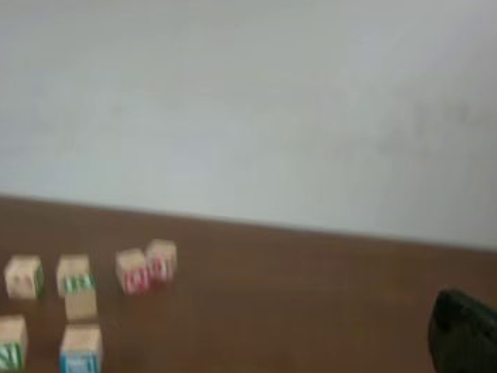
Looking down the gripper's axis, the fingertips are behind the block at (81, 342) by 209 millimeters.
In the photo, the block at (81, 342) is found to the left of the gripper.
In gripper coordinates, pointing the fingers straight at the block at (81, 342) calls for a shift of 109 millimeters to the left and 245 millimeters down.
